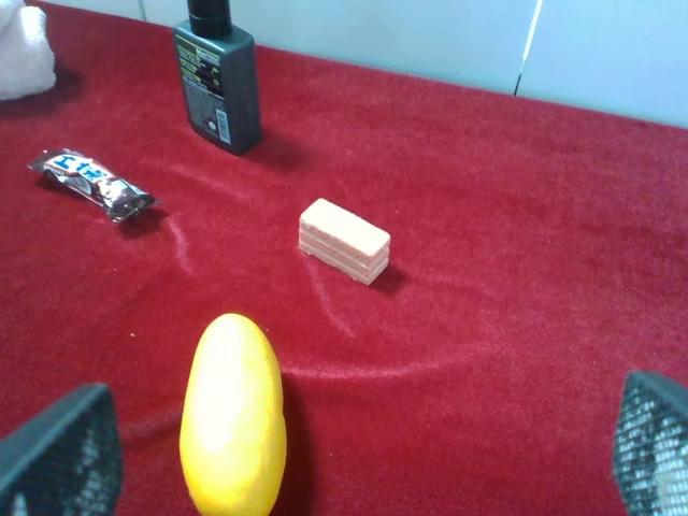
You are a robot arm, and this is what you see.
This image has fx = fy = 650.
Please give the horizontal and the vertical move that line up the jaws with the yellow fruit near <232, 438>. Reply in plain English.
Shift it 61 millimeters left and 139 millimeters down.
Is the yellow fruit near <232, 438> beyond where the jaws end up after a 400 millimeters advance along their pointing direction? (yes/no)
No
